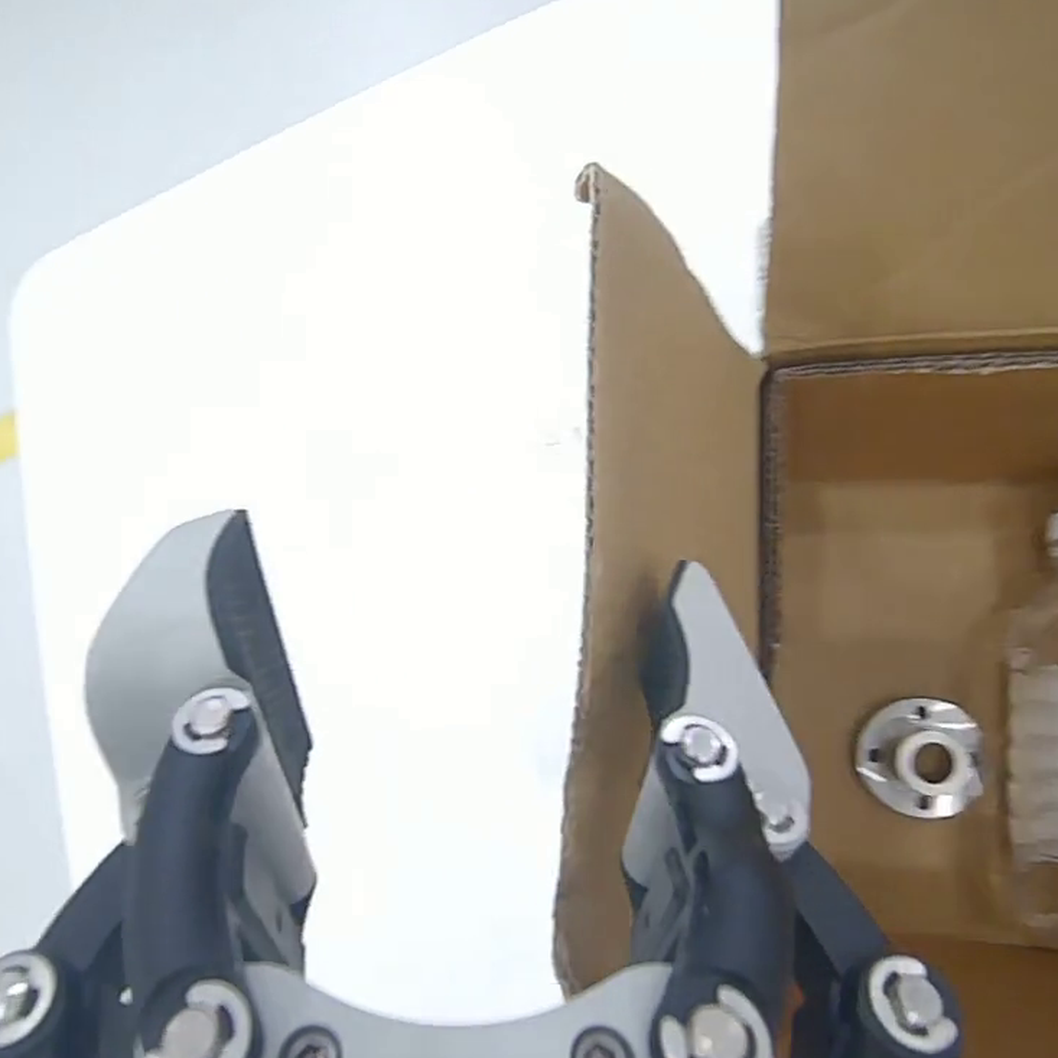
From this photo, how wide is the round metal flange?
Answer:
2.1 inches
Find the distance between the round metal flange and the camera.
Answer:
12.1 inches
